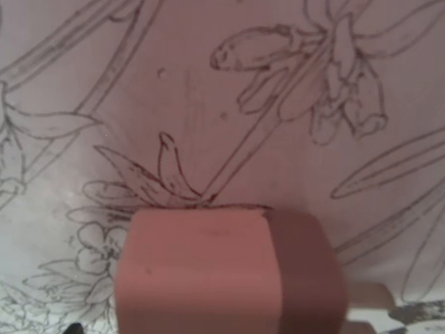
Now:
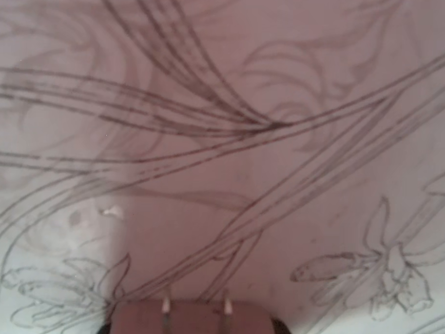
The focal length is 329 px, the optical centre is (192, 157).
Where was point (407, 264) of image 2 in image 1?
[358, 53]
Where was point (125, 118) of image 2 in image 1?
out of view
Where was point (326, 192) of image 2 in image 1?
out of view
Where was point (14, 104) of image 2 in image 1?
out of view
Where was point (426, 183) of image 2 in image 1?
out of view
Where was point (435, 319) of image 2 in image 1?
[389, 149]
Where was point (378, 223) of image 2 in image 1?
out of view
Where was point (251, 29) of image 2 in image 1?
out of view
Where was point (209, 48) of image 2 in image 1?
out of view
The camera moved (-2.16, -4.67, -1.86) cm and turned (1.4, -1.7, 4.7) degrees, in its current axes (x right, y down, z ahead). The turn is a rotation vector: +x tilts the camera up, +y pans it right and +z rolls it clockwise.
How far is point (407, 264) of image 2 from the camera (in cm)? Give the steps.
Match in image 1: (358, 53)
Lens distortion: small, but non-square pixels can throw off triangulation
Estimated depth ≈ 8.5 cm
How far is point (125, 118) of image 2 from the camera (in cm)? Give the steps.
Match in image 1: out of view, so can't triangulate
Estimated depth ≈ 6.8 cm
